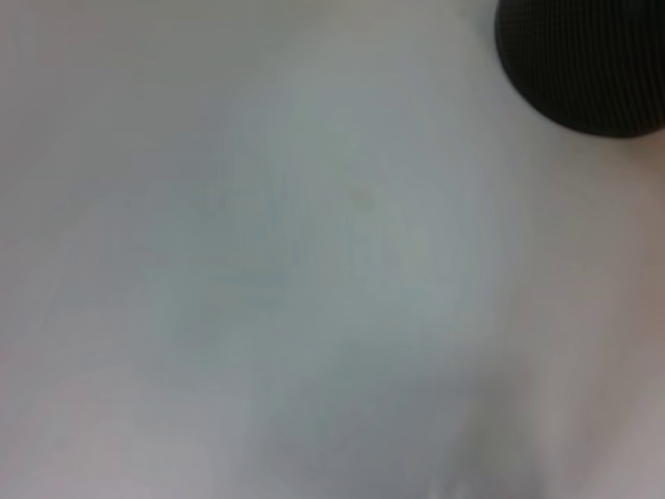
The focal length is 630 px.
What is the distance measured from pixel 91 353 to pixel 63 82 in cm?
9.7

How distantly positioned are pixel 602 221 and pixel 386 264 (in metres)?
0.074

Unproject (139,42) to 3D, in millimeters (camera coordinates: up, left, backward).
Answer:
(75, 72, -228)

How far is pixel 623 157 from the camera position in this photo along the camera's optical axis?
8.54 inches

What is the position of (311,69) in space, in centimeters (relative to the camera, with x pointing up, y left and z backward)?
(6.5, 1.0, -22.5)

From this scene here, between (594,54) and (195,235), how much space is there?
5.38 inches

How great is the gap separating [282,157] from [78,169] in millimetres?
71

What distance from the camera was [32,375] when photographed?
0.207 meters

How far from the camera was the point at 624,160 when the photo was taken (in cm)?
21.7

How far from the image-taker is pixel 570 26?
183 millimetres

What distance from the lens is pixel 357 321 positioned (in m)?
0.209

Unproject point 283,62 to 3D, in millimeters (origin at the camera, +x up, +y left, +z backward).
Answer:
(67, 20, -226)

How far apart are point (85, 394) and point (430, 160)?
0.139m

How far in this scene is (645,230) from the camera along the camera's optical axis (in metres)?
0.212

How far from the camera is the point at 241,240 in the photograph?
0.214 meters

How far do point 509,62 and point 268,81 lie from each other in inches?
3.31

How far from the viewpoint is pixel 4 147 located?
0.222m

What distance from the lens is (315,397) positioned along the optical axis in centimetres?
20.4
